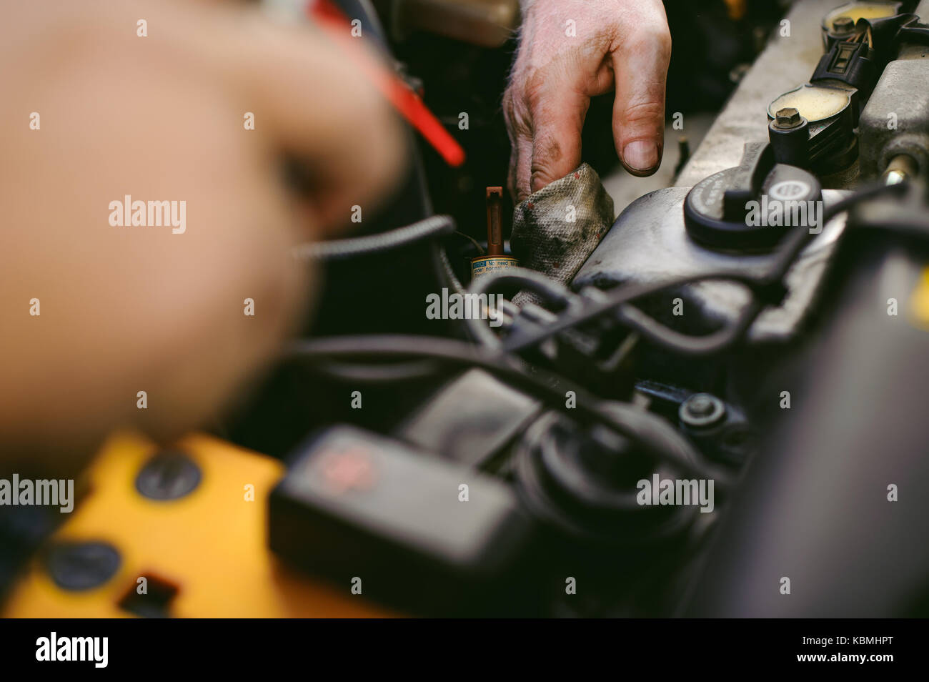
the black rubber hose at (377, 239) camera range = 54.9 centimeters.
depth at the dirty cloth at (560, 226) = 72.3 centimeters.
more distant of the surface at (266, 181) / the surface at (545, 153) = The surface at (545, 153).
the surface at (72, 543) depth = 49.6 centimeters.
